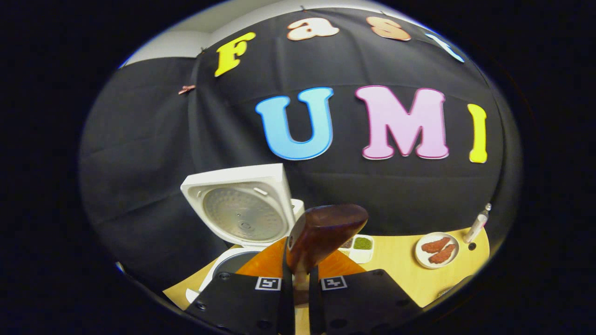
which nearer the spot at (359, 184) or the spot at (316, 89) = the spot at (316, 89)
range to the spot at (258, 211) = 25.5 centimeters
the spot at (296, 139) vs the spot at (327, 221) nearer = the spot at (327, 221)
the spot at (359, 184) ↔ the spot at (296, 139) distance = 32.1 centimeters
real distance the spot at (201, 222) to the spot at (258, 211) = 59.1 centimeters
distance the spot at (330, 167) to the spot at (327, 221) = 52.2 centimeters
